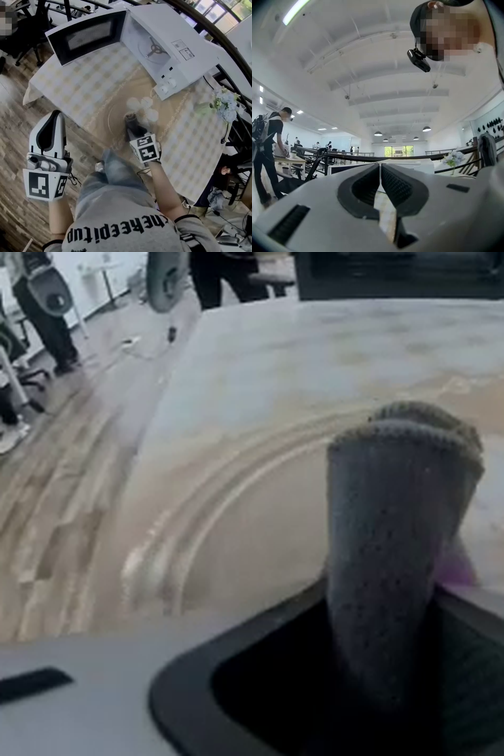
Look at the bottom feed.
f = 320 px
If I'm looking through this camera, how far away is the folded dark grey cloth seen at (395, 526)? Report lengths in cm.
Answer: The folded dark grey cloth seen at (395, 526) sits about 6.6 centimeters away.
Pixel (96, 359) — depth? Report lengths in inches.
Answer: About 120.6 inches from the camera.
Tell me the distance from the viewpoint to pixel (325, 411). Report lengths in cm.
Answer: The camera is 22.5 centimeters from pixel (325, 411).
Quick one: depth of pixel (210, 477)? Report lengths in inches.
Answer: Pixel (210, 477) sits about 8.2 inches away.
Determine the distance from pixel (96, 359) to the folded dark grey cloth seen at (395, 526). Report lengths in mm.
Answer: Estimated: 3679 millimeters.
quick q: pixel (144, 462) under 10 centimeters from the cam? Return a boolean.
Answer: false
